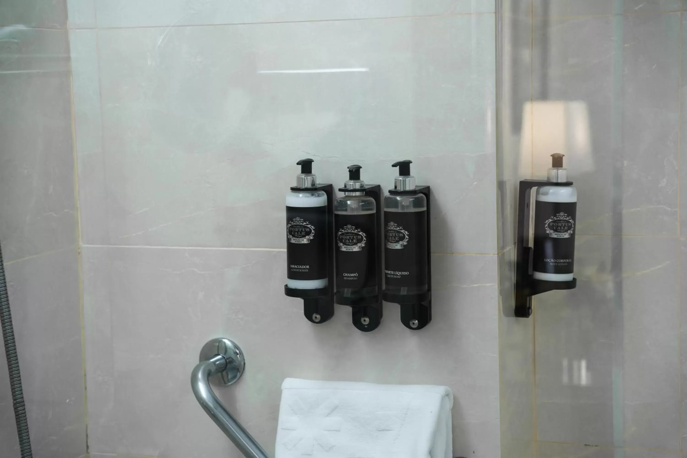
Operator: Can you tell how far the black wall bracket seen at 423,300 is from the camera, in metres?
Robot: ~1.48 m.
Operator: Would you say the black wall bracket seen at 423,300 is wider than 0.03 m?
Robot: Yes.
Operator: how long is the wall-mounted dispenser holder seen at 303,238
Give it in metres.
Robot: ~0.24 m.
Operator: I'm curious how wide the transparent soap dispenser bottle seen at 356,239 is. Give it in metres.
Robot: ~0.06 m.
